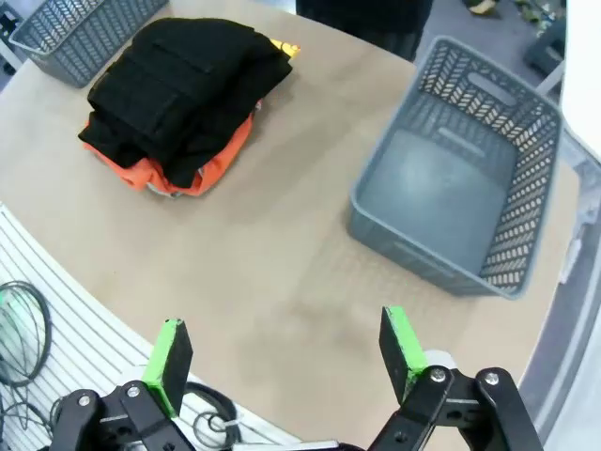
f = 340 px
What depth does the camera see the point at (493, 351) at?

It's 41.4 cm away.

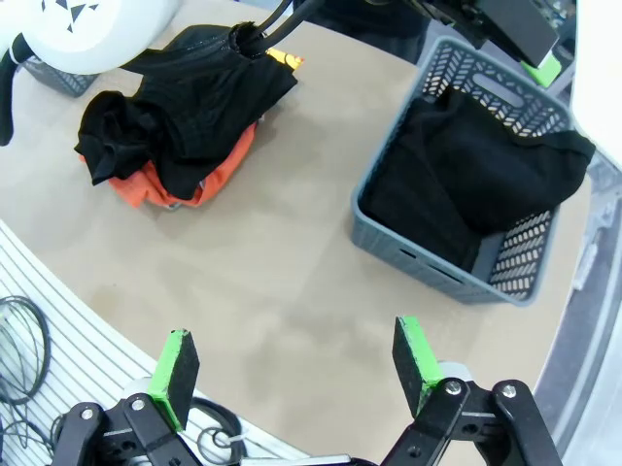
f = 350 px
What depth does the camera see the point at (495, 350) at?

It's 42.3 cm away.

